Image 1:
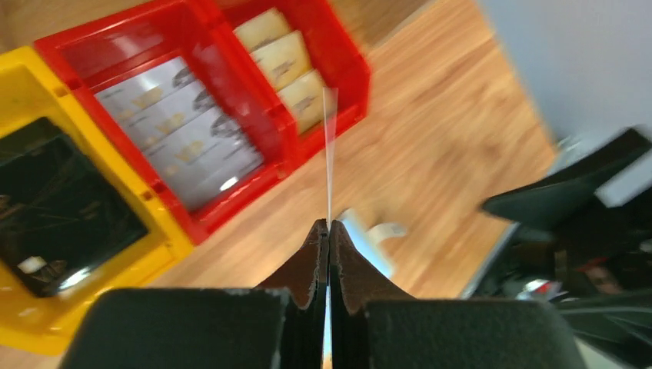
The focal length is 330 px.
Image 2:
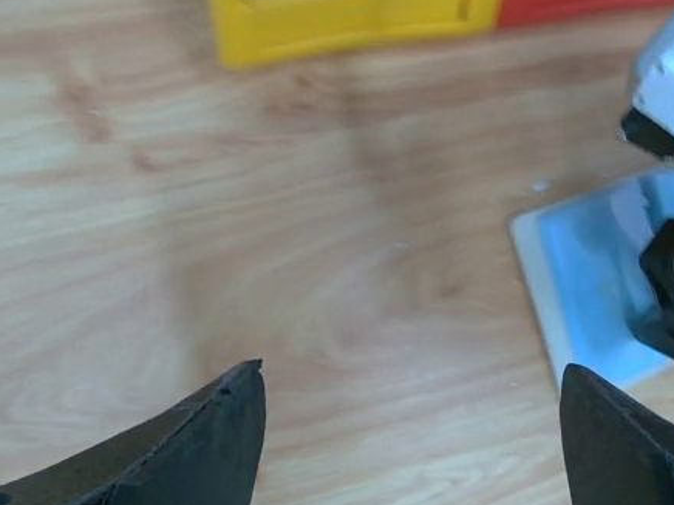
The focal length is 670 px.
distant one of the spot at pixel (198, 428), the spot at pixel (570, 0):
The spot at pixel (570, 0)
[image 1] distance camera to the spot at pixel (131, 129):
29.8 cm
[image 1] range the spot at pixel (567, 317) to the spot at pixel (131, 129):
35.9 cm
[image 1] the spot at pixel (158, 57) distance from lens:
31.7 cm
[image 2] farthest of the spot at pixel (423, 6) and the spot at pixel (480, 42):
The spot at pixel (480, 42)
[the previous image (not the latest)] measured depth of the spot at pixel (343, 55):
35.5 cm
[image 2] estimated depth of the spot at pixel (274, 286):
30.1 cm
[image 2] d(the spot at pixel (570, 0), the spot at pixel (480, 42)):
4.6 cm
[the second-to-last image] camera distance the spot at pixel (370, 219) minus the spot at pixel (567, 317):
22.8 cm
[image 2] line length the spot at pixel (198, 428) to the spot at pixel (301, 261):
20.1 cm
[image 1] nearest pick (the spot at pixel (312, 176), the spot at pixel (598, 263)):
The spot at pixel (598, 263)
